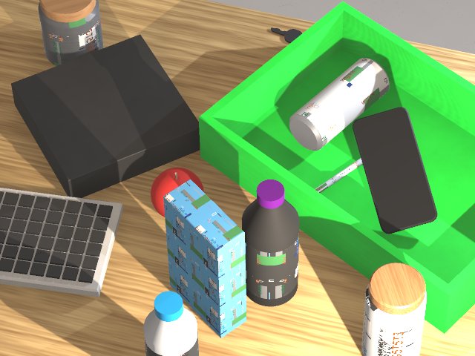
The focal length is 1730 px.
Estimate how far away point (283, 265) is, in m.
1.92
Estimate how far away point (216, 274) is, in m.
1.85
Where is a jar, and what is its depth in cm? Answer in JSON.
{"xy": [394, 311], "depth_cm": 182.1}
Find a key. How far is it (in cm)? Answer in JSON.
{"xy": [288, 34], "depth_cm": 223.3}
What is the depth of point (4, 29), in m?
2.25
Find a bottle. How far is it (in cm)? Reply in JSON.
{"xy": [171, 328], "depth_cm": 180.9}
